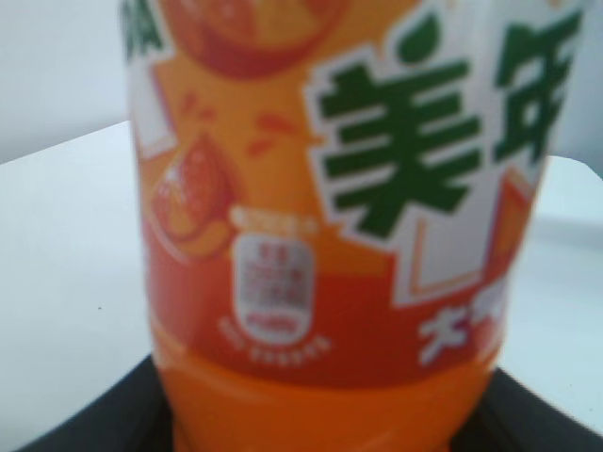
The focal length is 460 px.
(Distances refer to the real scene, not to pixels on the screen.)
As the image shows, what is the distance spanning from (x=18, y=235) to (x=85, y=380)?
13.9 centimetres

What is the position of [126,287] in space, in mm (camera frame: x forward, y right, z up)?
(242, -91, -40)

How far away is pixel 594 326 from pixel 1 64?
1.872 feet

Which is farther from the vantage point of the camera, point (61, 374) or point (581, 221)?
point (581, 221)

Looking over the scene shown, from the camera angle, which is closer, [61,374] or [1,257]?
[61,374]

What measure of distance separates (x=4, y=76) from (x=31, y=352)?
415 mm

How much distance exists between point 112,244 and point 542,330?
0.798 ft

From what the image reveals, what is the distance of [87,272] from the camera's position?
252mm

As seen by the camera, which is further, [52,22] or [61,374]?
[52,22]

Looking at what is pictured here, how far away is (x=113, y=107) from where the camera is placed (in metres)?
0.65

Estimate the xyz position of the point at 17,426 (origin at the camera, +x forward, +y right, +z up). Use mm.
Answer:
(162, -98, -75)

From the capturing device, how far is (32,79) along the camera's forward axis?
20.76 inches

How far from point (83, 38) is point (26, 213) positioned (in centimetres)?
36.1

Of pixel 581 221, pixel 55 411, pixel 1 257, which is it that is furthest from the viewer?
pixel 581 221

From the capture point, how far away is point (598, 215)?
37.8 cm

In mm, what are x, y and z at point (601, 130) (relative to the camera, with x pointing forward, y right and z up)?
(598, 384, 103)

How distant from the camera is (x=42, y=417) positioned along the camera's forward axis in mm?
166

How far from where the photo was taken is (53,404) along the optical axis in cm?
17.1

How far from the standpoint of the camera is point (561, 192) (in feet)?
1.37

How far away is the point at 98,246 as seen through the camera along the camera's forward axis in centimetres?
27.7

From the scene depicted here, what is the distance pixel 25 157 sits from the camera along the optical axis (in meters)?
0.40

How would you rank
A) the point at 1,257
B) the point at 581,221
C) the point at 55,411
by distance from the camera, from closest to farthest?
the point at 55,411 → the point at 1,257 → the point at 581,221

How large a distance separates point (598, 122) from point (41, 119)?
681 mm
